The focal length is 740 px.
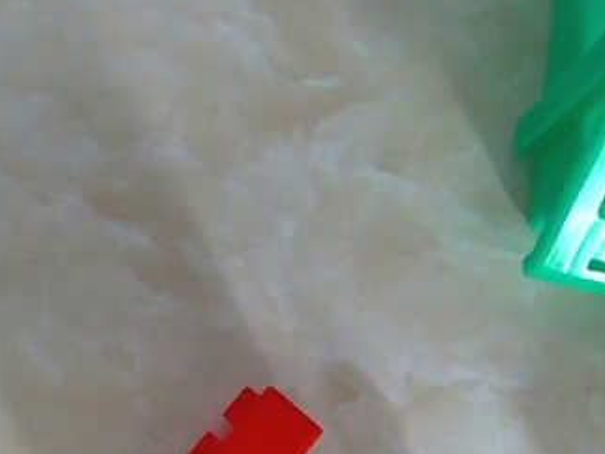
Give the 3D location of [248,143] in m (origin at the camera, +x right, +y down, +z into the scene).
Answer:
(-0.018, -0.029, 0.253)

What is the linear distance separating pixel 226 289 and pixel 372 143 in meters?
0.074

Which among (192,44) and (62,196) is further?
(192,44)

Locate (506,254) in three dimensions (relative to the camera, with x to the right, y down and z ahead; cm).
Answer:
(7.1, 0.9, 25.5)

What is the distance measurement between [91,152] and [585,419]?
7.26 inches

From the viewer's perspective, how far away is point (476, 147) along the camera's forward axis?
26.7 centimetres

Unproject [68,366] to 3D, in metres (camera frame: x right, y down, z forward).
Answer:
(-0.070, 0.042, 0.221)

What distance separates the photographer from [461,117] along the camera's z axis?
0.269 metres

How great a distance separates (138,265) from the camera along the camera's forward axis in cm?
23.4

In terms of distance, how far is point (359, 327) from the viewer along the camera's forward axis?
23.9 centimetres

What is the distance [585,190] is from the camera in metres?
0.206

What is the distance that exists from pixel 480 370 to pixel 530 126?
8.6 cm

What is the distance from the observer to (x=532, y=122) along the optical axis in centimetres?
25.4

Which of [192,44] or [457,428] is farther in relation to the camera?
[192,44]

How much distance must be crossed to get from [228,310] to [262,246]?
0.078ft

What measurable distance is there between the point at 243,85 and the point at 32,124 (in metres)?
0.072

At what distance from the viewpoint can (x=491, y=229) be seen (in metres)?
0.257

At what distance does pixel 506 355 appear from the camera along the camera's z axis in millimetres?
244

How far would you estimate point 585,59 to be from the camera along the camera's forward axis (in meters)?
0.217

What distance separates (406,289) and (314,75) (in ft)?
0.273

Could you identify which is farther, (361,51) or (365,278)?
(361,51)
